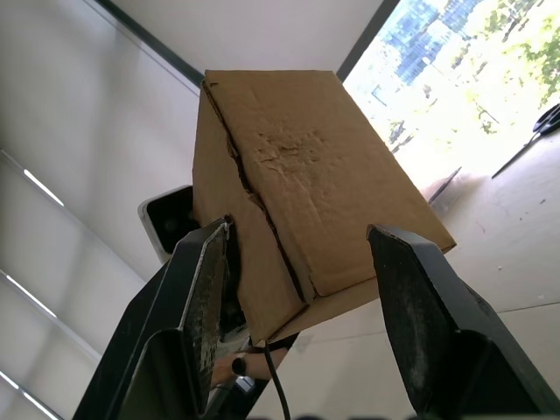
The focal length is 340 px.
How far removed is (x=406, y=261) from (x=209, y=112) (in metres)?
0.09

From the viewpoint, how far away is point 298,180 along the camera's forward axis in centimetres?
11.4

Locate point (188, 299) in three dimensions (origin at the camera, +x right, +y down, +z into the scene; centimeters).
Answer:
(-1.7, 1.7, 6.5)

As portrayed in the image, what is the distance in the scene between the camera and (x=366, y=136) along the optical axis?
5.52 inches

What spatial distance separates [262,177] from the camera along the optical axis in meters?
0.11

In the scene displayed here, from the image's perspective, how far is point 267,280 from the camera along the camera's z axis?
116 millimetres

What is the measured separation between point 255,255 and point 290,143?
4.2cm

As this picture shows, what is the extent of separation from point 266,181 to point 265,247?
0.02 meters

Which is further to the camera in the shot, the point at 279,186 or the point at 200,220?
the point at 200,220

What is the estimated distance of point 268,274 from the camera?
0.11 m

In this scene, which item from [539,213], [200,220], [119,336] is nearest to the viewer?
[119,336]

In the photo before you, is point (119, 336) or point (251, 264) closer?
point (119, 336)

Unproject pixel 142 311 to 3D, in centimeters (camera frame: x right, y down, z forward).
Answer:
(-2.6, 1.9, 6.4)

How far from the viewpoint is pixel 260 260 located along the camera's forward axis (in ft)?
0.39

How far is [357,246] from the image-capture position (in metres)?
0.10

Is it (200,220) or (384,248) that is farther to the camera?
(200,220)

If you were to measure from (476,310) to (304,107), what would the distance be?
0.10m

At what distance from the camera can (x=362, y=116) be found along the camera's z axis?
14.8cm

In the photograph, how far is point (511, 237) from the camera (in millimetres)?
377

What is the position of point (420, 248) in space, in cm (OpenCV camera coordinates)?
(3.2, 0.9, 7.8)

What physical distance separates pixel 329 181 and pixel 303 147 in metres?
0.02

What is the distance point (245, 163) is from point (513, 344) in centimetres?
8.7

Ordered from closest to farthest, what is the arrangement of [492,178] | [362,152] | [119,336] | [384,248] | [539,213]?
[119,336] < [384,248] < [362,152] < [539,213] < [492,178]
